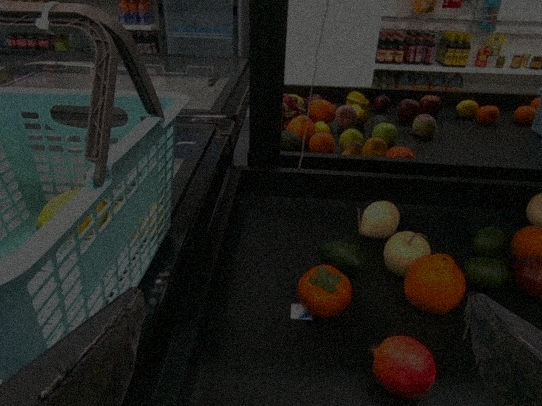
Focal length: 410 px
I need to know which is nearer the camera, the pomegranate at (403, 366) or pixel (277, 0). the pomegranate at (403, 366)
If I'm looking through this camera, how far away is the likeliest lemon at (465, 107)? 165.3 cm
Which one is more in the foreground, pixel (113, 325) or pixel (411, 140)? pixel (113, 325)
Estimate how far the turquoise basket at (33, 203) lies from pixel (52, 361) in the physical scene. 58.6 cm
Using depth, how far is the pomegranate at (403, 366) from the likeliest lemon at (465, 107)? 143.5 cm
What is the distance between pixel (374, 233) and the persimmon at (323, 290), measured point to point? 26.5 cm
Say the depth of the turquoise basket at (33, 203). 57.4 cm
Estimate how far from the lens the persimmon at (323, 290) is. 63.1 cm
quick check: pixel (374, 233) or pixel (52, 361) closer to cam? pixel (52, 361)
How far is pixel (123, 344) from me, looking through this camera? 8.7 cm
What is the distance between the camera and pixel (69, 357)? 7.1 cm
